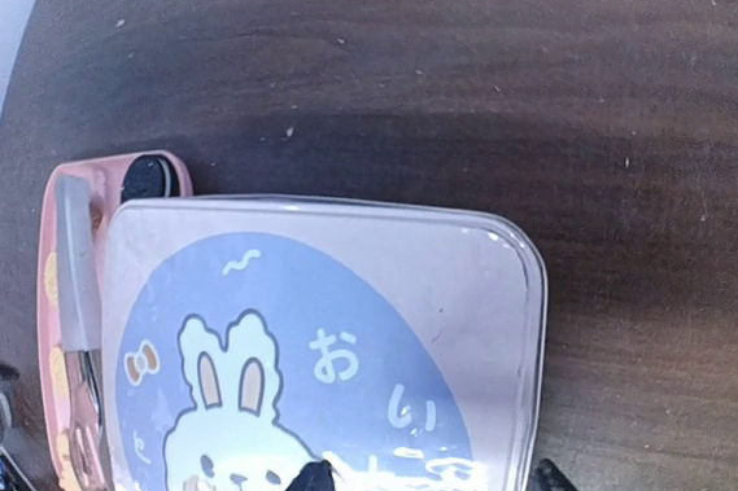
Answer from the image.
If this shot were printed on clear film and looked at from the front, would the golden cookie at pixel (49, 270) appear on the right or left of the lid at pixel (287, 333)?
left

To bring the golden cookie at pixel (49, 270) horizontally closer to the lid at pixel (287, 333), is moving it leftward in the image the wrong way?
yes

